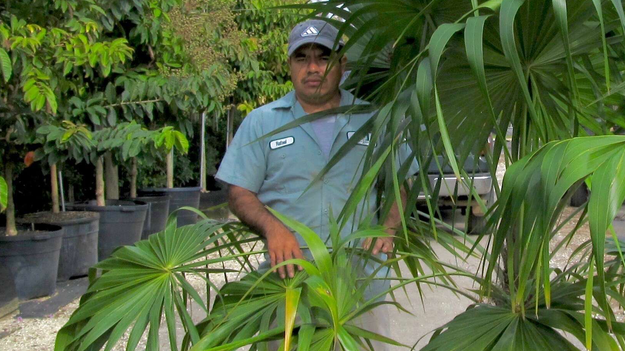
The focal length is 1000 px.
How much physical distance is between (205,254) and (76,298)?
6.00 meters

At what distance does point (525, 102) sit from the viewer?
2854 millimetres

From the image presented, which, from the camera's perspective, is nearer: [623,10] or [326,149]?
[623,10]

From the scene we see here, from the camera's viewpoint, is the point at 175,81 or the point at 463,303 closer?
the point at 463,303

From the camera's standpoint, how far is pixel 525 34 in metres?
2.72

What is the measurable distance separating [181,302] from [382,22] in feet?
3.46

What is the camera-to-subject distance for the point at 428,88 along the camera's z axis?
2.40m

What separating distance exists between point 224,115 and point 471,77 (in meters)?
14.3

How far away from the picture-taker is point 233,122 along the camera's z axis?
17.6 metres

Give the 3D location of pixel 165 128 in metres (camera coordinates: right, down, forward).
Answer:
(-1.32, -0.43, 9.34)

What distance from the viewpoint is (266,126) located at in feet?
12.5

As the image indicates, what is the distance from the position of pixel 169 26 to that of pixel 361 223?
27.7 ft

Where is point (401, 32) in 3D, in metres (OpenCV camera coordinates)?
(0.26, -0.42, 2.89)

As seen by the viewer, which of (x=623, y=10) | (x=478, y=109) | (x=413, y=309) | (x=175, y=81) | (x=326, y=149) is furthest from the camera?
(x=175, y=81)

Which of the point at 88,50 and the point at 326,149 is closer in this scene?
the point at 326,149

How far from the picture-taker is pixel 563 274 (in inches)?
121

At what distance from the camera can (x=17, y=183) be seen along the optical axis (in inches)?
470

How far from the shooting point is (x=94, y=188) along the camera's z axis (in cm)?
1415

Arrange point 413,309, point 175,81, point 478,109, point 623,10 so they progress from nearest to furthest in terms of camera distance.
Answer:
point 623,10 → point 478,109 → point 413,309 → point 175,81

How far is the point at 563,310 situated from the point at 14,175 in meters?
8.62

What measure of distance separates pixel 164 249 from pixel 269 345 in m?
0.53

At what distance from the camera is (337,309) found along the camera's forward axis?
2783mm

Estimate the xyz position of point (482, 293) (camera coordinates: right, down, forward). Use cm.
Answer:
(51, 35, 297)
